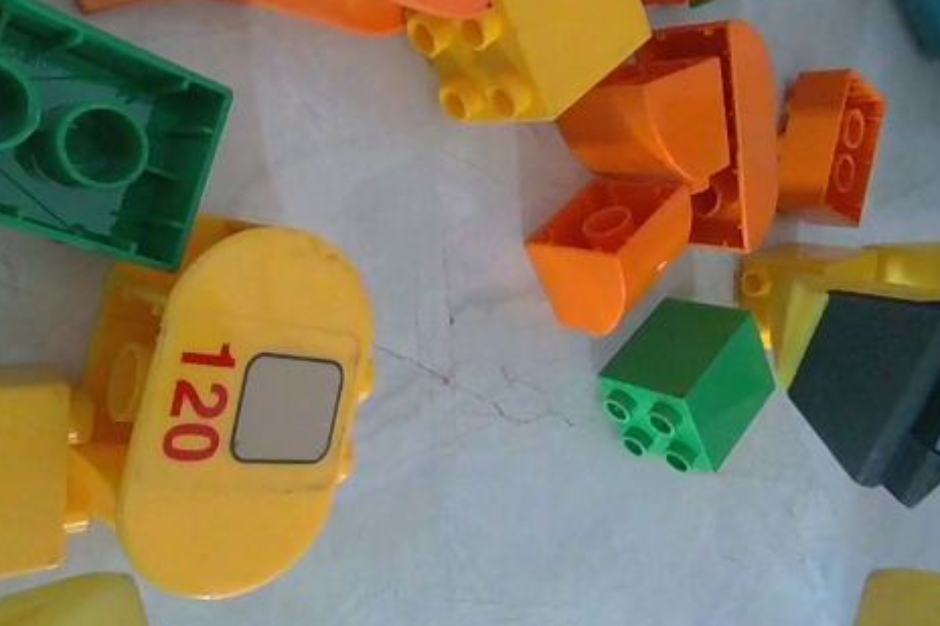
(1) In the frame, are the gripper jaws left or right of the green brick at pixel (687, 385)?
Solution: left
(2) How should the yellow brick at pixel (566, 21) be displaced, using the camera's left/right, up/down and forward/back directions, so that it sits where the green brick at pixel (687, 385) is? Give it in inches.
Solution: 1.5 inches to the right, then 3.2 inches down, then 2.2 inches forward
